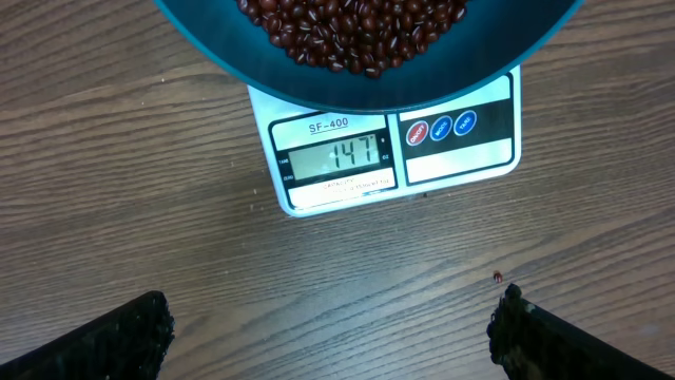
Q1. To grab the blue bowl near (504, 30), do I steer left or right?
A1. Right for the blue bowl near (504, 30).

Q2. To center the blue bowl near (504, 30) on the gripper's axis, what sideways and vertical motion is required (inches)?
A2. Go 2.7 in to the right and 2.8 in up.

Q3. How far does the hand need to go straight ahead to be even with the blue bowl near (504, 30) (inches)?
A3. About 3.2 in.

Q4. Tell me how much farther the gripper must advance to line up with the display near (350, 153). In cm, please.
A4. About 12.3 cm, forward only.

